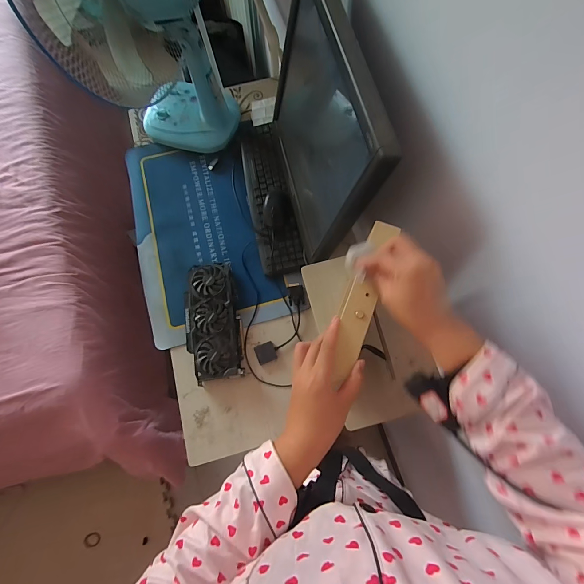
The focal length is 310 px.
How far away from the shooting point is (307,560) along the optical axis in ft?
0.76

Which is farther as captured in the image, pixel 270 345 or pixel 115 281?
pixel 115 281

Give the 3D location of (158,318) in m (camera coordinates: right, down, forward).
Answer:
(-0.331, 0.067, 0.767)

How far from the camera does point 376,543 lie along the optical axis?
228 mm

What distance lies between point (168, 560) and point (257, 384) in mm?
445

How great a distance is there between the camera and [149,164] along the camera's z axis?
899 mm

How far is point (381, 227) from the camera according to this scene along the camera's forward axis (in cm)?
42.8

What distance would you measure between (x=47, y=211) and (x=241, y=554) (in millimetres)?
1194

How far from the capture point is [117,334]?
1150 millimetres

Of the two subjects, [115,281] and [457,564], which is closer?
[457,564]

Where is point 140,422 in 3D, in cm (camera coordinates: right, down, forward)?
(-48.8, 41.9, 99.7)

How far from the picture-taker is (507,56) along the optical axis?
1.275 ft

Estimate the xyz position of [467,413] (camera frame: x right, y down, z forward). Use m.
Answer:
(0.180, 0.125, 0.318)

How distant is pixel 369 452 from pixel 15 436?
1390 millimetres

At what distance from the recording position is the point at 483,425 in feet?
1.04

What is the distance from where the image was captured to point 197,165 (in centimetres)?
89.4

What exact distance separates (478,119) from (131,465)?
125.8 centimetres

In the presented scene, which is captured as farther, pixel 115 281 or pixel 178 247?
pixel 115 281

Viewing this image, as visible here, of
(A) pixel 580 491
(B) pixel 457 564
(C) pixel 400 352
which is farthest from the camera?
(C) pixel 400 352

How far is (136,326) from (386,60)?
1.21 meters

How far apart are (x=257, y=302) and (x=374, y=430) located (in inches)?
39.42

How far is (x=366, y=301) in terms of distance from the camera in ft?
1.31

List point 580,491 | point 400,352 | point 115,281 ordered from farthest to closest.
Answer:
point 115,281 > point 400,352 > point 580,491
